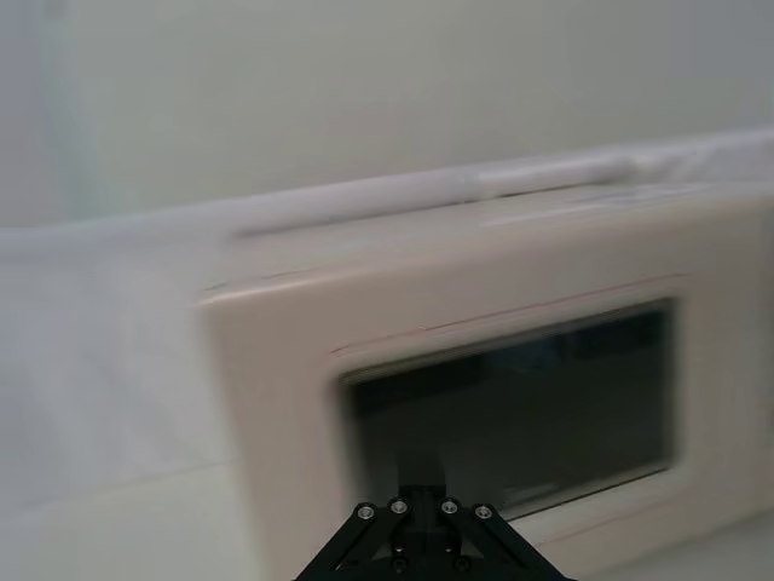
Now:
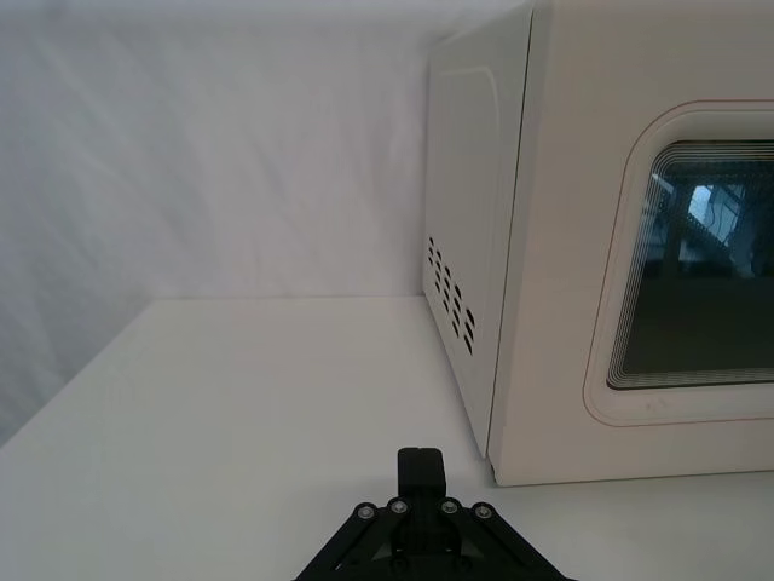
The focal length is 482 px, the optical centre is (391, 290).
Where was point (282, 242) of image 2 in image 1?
[125, 431]
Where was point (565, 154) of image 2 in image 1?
[243, 408]
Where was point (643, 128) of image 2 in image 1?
[302, 376]
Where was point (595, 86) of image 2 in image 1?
[249, 358]
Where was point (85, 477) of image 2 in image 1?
out of view
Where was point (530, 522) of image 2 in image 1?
out of view
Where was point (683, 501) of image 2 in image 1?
out of view
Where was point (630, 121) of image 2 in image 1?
[289, 374]
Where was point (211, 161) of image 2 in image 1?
[37, 371]
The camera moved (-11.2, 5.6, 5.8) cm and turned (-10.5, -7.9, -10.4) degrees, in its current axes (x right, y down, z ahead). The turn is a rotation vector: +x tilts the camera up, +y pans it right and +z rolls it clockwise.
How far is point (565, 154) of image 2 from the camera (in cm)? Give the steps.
Match in image 1: (243, 408)
Lens distortion: small
With the camera's turn undone = (243, 408) rotated by (10.5, 7.9, 10.4) degrees = (306, 294)
Parallax in x = 306 - 565 = -259 px
Pixels from centre = 306 - 391 = -85 px
Depth = (focal length × move right - pixels from centre × move ahead) / parallax = (482 × (-11.2) - (-85) × 5.8) / (-259) = (-5398.4 - (-493)) / (-259) = -4905.4 / (-259) = 18.9 cm
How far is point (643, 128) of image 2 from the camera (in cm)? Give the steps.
Match in image 1: (302, 376)
Lens distortion: small
With the camera's turn undone = (302, 376) rotated by (10.5, 7.9, 10.4) degrees = (364, 275)
Parallax in x = 364 - 643 = -279 px
Pixels from centre = 364 - 391 = -27 px
Depth = (focal length × move right - pixels from centre × move ahead) / parallax = (482 × (-11.2) - (-27) × 5.8) / (-279) = (-5398.4 - (-156.6)) / (-279) = -5241.8 / (-279) = 18.8 cm
